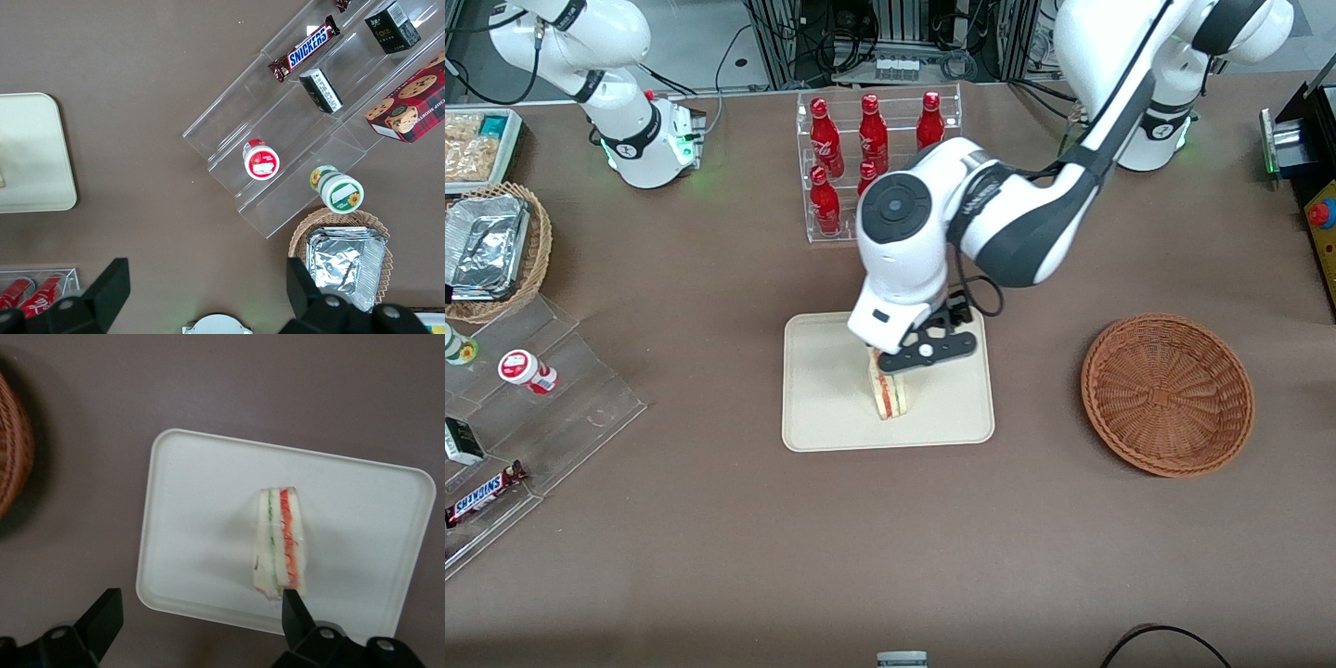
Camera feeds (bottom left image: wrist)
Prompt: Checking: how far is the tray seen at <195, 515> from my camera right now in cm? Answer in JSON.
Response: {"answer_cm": 38.7}

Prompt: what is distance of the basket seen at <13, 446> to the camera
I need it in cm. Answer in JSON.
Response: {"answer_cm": 33.5}

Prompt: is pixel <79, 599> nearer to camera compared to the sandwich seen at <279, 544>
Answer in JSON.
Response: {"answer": false}

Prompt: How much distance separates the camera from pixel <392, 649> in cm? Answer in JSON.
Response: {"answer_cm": 9.0}

